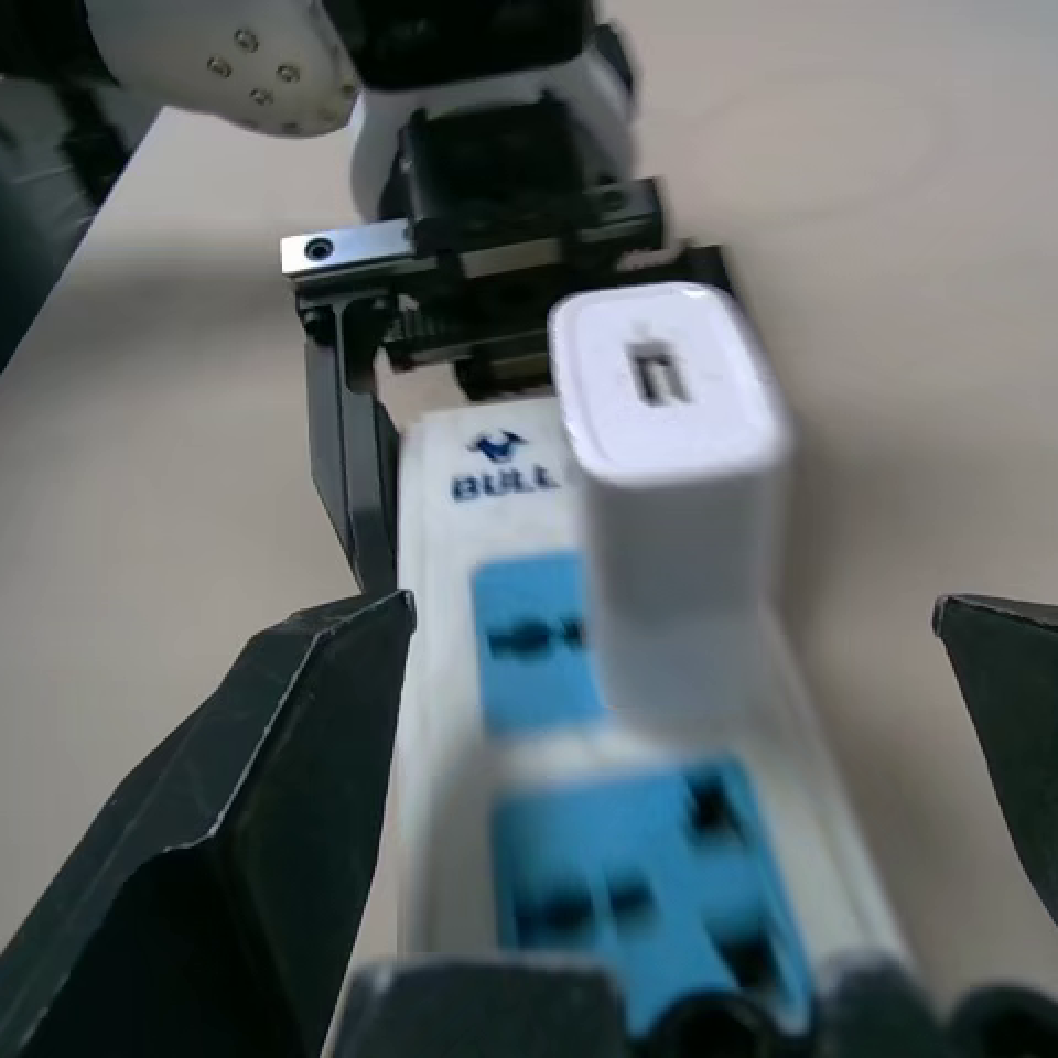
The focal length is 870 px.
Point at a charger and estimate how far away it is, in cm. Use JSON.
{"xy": [664, 380], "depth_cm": 10.4}
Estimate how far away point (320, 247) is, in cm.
17.6
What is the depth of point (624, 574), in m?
0.102
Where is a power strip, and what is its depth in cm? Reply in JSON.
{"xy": [545, 810], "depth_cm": 11.1}
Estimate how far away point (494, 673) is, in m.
0.126
